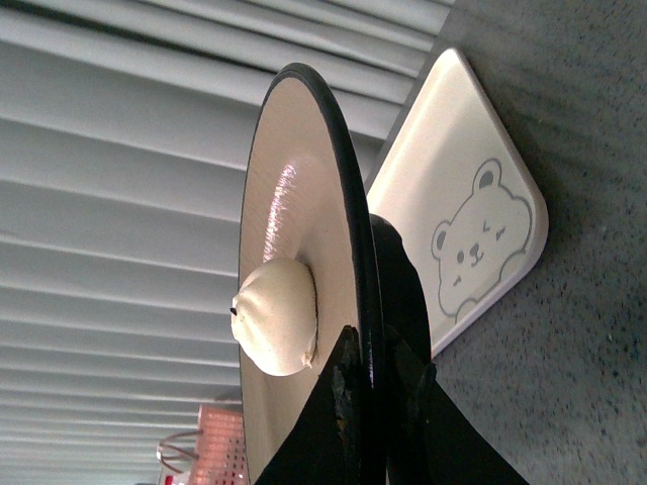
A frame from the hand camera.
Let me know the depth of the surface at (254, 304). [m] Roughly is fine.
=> 0.18 m
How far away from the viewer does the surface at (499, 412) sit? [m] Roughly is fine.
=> 0.23 m
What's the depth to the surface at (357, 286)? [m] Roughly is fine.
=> 0.08 m
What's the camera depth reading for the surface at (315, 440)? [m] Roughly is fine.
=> 0.06 m
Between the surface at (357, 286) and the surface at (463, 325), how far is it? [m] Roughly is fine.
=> 0.21 m
